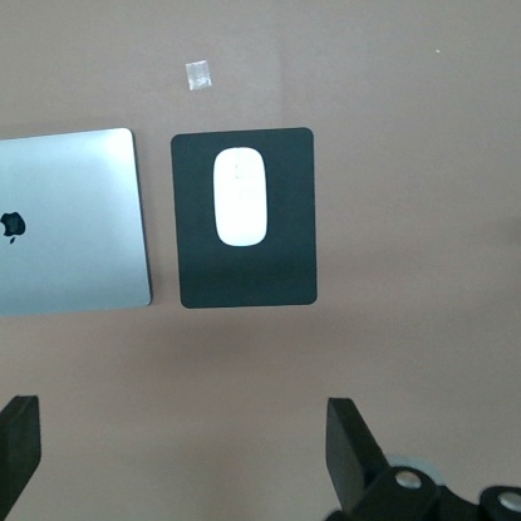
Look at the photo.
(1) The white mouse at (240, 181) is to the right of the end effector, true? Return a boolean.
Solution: True
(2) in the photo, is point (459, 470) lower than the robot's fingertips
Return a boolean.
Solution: True
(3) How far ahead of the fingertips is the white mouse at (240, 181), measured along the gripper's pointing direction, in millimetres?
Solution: 407
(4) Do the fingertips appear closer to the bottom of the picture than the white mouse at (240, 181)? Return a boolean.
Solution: True
